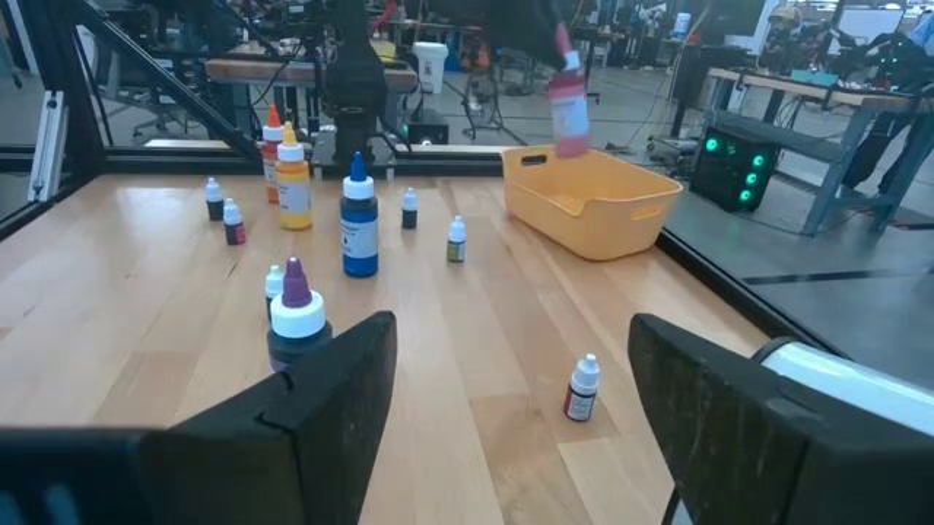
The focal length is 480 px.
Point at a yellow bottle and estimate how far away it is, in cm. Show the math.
Location: (294, 177)
Endpoints: (288, 121), (297, 229)
Apparent span = sqrt((297 - 288)^2 + (229 - 121)^2) = 108 px
Physical span ≈ 11.7 cm
Depth = focal length * physical span / apparent span = 480 * 11.7 / 108 = 52.0 cm
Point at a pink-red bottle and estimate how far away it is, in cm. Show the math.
Location: (569, 85)
Endpoints: (565, 53), (571, 156)
Apparent span = sqrt((571 - 565)^2 + (156 - 53)^2) = 103 px
Physical span ≈ 9.5 cm
Depth = focal length * physical span / apparent span = 480 * 9.5 / 103 = 44.3 cm
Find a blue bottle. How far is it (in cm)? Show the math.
Location: (358, 203)
Endpoints: (359, 153), (359, 276)
Apparent span = 276 - 153 = 123 px
Physical span ≈ 11.3 cm
Depth = focal length * physical span / apparent span = 480 * 11.3 / 123 = 44.1 cm
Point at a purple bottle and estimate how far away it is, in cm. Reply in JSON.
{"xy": [299, 333], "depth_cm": 24.2}
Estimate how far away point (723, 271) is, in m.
0.481
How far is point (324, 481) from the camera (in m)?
0.069
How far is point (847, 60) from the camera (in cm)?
268.3
